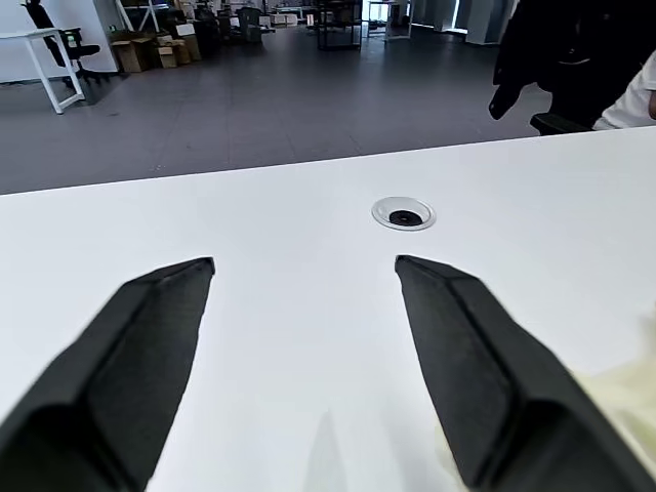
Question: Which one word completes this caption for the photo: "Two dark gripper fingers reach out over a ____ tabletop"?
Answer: White

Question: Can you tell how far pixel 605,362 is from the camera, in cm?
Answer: Its depth is about 18.7cm.

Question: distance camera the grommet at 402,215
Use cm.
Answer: Approximately 32.7cm.

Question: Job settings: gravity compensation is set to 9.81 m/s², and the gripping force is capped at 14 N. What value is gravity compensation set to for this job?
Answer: 9.81 m/s²

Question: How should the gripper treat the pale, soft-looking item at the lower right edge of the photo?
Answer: Pinch it gently and lift slowly so it doesn't snag on the fingers.

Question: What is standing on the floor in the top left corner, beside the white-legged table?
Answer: A black office chair

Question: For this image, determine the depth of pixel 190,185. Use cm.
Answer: It's roughly 38.6cm from the lens.

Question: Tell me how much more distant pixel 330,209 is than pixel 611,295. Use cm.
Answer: Pixel 330,209 sits 10.6cm further back.

